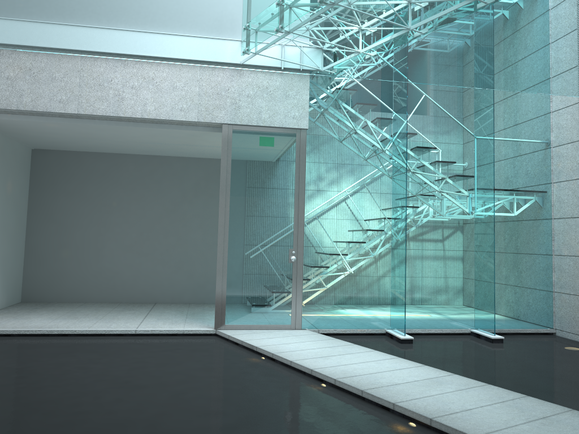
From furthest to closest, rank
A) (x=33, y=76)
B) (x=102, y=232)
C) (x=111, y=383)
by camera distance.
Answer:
(x=102, y=232) > (x=33, y=76) > (x=111, y=383)

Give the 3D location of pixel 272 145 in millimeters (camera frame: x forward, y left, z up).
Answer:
(5139, 171, 555)

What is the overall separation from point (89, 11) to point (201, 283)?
5.29 meters

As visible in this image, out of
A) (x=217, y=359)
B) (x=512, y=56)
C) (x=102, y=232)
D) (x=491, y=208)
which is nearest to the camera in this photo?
(x=512, y=56)

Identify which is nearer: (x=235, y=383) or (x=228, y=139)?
(x=235, y=383)

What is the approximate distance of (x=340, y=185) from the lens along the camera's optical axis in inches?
206

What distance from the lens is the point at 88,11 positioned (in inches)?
75.7

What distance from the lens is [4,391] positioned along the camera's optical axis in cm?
301

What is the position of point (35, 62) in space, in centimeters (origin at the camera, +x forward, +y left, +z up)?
(478, 243, 131)

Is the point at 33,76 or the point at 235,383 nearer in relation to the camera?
the point at 235,383

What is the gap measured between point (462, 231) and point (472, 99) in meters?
1.48

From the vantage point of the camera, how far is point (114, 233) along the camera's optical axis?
6.71 m

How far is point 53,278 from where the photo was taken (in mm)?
6543

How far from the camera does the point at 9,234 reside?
19.7 ft

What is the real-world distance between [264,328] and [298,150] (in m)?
1.84

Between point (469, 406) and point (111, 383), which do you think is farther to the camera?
point (111, 383)

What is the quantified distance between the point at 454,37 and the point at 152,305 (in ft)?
17.7

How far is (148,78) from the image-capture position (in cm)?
495

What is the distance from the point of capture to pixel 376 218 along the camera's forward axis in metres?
5.26

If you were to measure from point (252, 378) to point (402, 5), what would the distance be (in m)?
2.54

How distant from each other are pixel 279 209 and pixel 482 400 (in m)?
2.74

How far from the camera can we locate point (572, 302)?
5.25m

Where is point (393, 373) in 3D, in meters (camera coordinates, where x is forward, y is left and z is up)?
(3.45, -0.71, -1.19)
